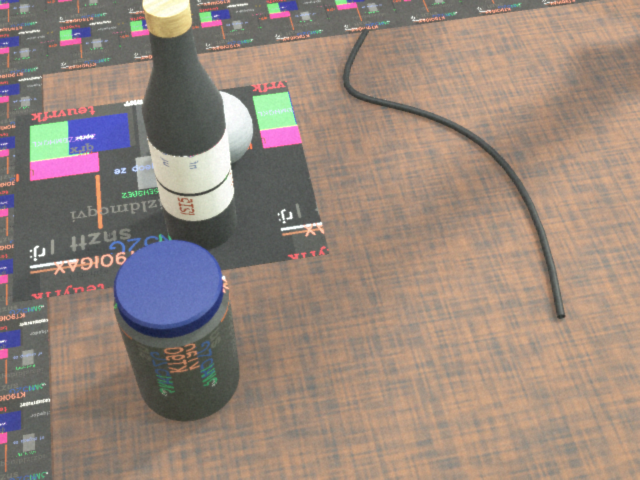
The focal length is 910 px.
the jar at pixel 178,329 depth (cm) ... 56.9
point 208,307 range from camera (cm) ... 57.4
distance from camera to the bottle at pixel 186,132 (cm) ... 65.1
